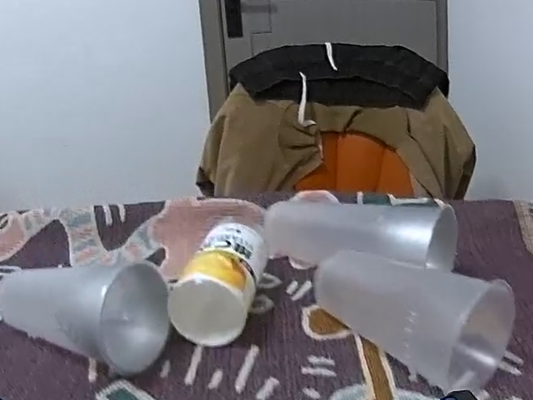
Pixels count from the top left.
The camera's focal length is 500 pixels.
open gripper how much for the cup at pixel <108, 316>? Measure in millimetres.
It measures about 68 millimetres.

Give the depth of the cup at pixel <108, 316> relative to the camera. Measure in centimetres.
34.2 centimetres from the camera.

